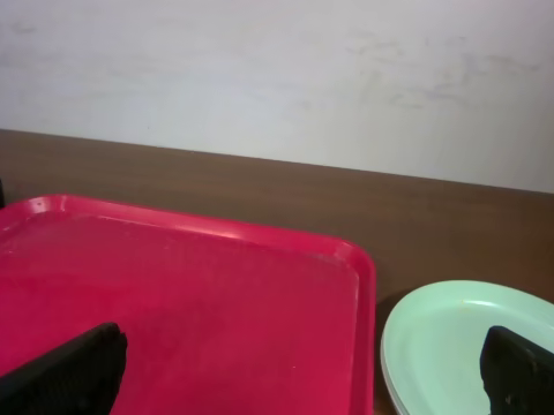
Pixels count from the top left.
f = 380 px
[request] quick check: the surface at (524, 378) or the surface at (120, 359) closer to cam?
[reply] the surface at (524, 378)
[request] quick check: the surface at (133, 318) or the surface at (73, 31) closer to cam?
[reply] the surface at (133, 318)
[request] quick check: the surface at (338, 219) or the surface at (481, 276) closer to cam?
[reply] the surface at (481, 276)
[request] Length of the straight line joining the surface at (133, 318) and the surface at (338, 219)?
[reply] Looks like 10.5 inches.
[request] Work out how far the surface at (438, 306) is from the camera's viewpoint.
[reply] 12.9 inches or so.
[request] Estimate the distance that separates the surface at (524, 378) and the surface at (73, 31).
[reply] Estimated: 28.1 inches.
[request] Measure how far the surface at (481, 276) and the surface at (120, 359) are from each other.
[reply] approx 15.4 inches
